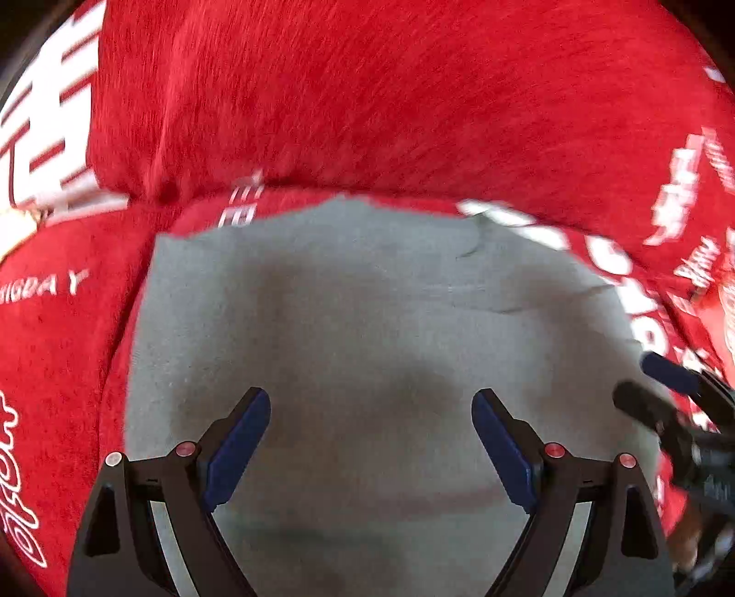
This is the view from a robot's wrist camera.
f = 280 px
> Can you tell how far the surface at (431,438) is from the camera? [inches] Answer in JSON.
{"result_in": 5.8}
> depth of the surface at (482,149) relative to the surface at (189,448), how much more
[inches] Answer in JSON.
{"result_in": 4.7}
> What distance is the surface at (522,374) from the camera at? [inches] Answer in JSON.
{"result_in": 7.0}
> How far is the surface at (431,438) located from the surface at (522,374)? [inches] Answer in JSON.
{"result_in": 3.3}
